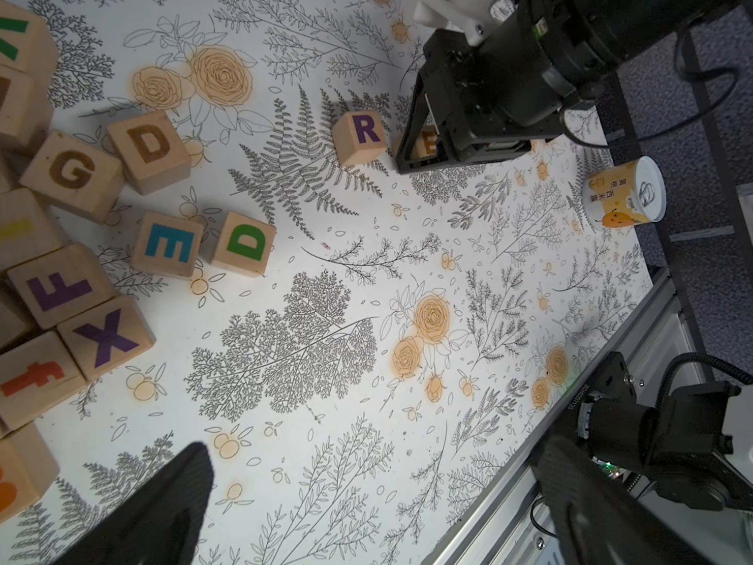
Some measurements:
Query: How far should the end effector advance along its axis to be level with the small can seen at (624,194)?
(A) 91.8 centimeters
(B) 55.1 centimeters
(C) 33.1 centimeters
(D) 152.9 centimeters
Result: (C) 33.1 centimeters
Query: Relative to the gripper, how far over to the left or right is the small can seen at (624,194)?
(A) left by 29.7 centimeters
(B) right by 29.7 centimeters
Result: (B) right by 29.7 centimeters
